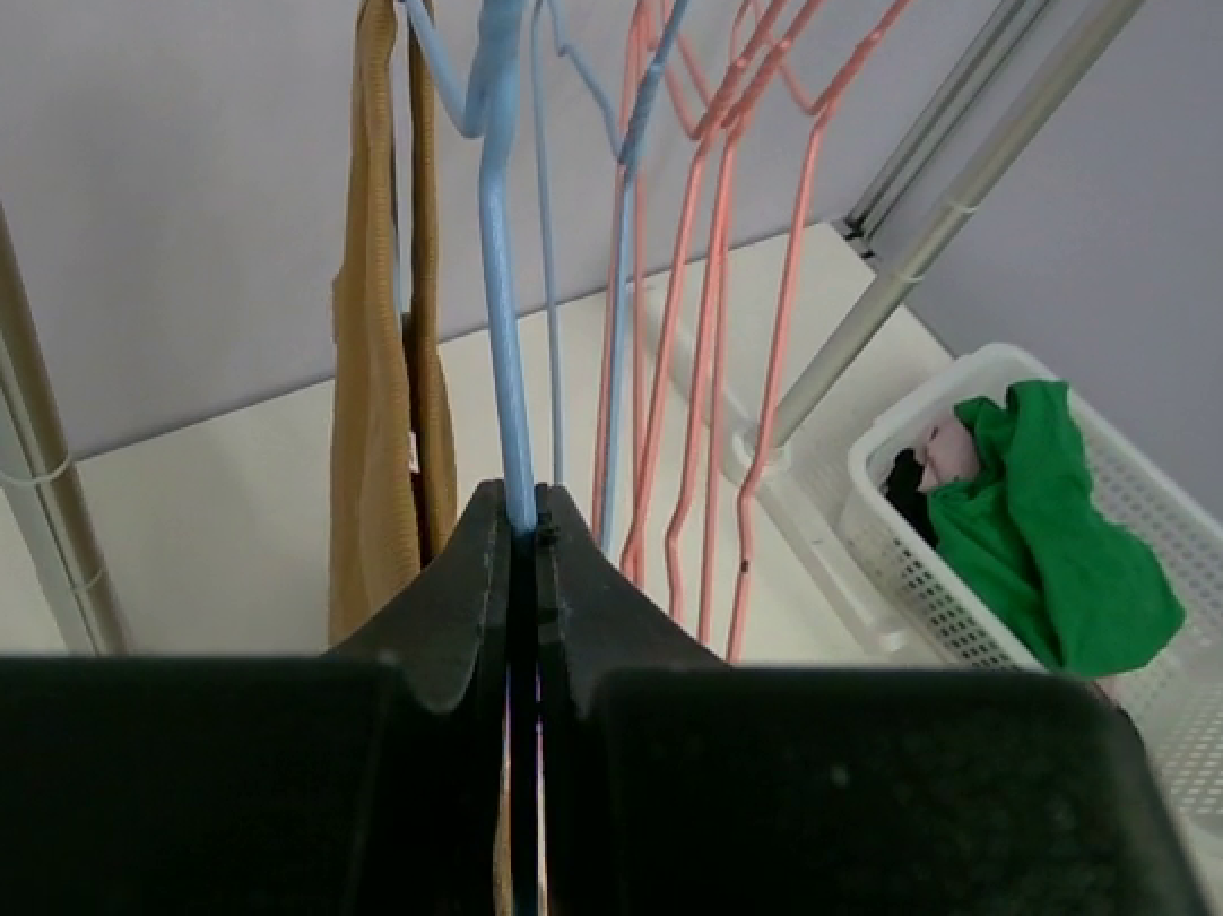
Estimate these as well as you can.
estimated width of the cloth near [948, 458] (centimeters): 4.5
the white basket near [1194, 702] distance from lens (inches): 28.3
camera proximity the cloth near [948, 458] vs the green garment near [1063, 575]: green garment
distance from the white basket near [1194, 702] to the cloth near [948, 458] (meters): 0.290
